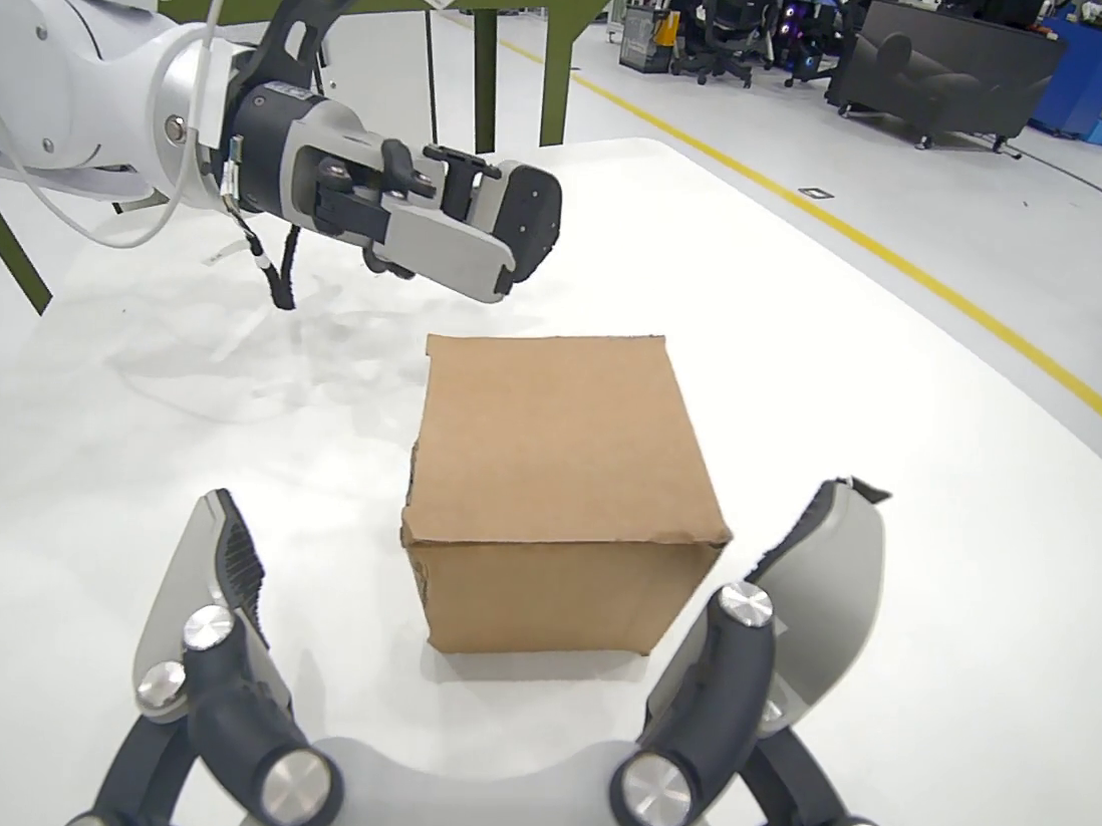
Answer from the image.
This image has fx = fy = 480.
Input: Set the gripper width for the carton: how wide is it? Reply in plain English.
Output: 8.0 centimetres or so.
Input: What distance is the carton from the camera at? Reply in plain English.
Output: Close to 13.7 centimetres.
